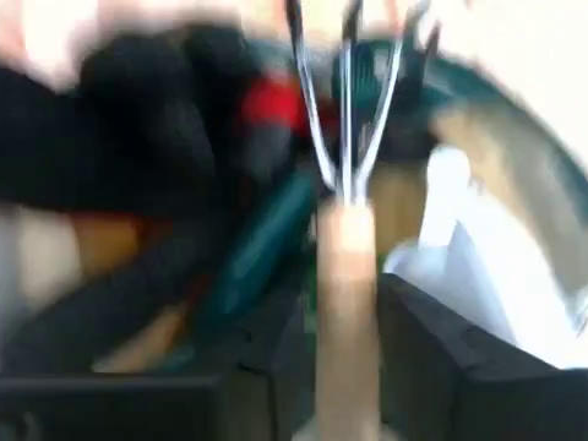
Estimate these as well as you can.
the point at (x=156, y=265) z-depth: 11 centimeters
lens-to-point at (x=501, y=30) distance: 31 centimeters
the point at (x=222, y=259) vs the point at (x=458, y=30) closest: the point at (x=222, y=259)
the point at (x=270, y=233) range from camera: 12 centimeters
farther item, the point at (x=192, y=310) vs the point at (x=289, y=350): the point at (x=192, y=310)
